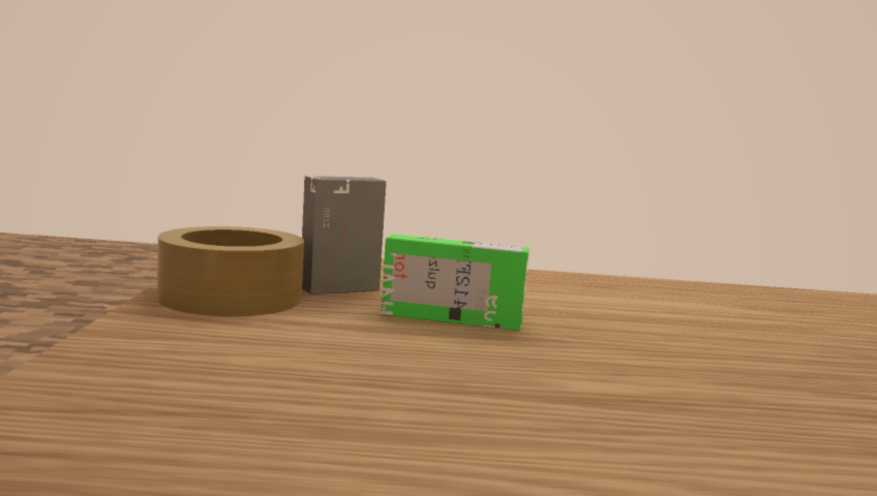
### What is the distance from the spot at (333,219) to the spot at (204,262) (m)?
About 0.121m.

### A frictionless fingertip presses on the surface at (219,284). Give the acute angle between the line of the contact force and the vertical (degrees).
About 90 deg.

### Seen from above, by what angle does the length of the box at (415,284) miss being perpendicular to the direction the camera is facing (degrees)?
About 10 deg.

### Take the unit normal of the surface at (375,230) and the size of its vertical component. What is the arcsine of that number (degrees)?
About 0 deg.

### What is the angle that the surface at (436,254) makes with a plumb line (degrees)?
About 0 deg.

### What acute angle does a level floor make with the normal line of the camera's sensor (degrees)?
About 10 deg.

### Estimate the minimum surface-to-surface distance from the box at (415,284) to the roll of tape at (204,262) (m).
About 0.066m.

